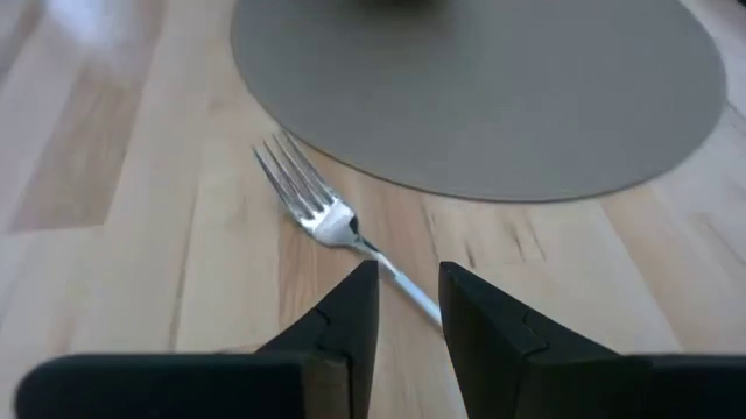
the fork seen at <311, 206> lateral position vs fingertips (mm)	44 left
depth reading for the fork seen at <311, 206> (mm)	200
